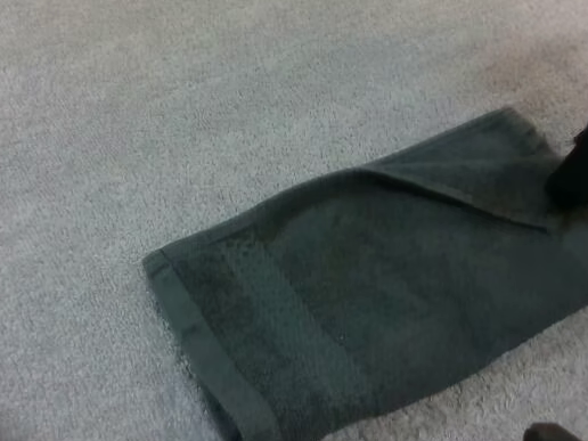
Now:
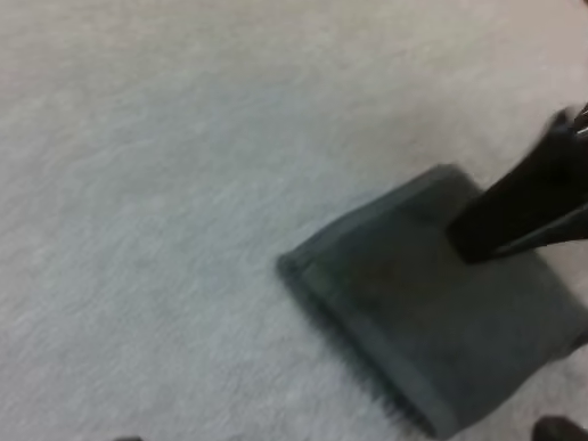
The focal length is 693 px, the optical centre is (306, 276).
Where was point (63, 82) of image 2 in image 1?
[135, 23]
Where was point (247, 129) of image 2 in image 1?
[318, 62]
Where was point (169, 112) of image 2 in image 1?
[239, 48]
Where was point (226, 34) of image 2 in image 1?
out of view
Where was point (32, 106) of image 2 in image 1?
[107, 48]
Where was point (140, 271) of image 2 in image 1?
[217, 206]
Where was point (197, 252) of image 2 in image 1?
[272, 186]
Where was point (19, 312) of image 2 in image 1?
[105, 246]
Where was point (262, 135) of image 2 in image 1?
[333, 67]
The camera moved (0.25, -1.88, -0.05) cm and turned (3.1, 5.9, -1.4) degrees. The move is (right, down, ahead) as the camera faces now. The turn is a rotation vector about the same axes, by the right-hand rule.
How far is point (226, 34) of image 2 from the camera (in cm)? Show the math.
Match in image 1: out of view, so can't triangulate
Depth ≈ 53.3 cm
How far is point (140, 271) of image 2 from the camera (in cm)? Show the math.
Match in image 1: (217, 206)
Lens distortion: small
Corrected for the turn = (217, 206) rotated by (-3.1, -5.9, 1.4) degrees = (145, 240)
Parallax in y = 240 − 271 = -31 px
Pixels from centre = 240 − 276 = -36 px
Depth = (focal length × move down − pixels from centre × move ahead) / parallax = (693 × (-1.88) − (-36) × (-0.05)) / (-31) = (-1302.84 − 1.8) / (-31) = -1304.64 / (-31) = 42.1 cm
